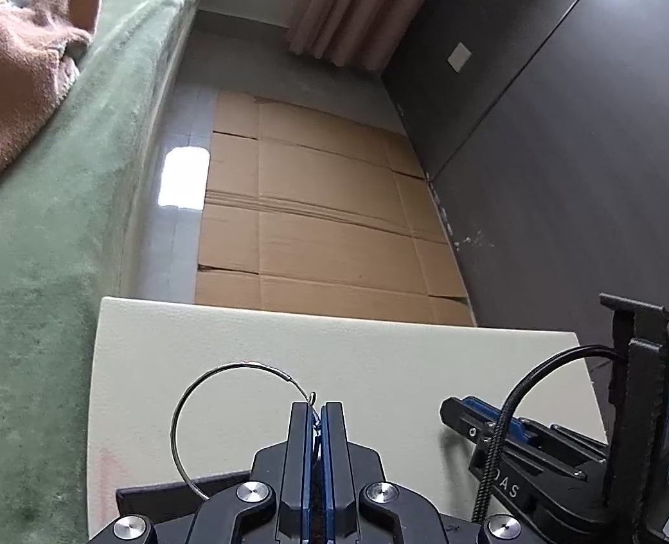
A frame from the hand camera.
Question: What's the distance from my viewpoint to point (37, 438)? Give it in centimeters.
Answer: From where the picture was taken, point (37, 438) is about 14.2 cm away.

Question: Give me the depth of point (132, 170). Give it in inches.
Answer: The camera sees point (132, 170) at a depth of 12.7 in.

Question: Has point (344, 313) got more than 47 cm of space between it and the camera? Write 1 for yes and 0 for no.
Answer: 1

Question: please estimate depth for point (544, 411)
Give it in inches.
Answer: Measured from the camera, point (544, 411) is 11.4 in away.

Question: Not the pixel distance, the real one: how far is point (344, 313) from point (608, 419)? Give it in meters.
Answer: From point (344, 313) to point (608, 419) it is 0.584 m.

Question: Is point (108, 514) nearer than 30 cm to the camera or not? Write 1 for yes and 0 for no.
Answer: 1

